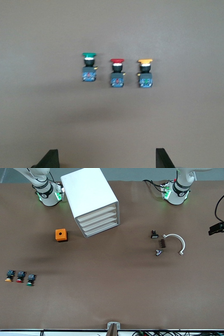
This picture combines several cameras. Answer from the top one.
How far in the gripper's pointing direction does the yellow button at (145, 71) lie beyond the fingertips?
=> 0.305 meters
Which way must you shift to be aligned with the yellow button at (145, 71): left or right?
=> right
